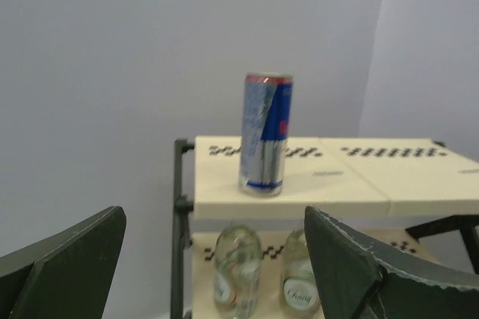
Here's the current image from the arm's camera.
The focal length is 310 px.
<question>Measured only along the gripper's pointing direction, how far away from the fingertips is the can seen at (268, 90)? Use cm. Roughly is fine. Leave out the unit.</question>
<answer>19</answer>
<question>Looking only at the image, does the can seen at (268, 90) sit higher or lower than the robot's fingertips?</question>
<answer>higher</answer>
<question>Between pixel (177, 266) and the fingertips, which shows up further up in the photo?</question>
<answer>the fingertips</answer>
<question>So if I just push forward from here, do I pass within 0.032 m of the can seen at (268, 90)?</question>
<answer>no</answer>
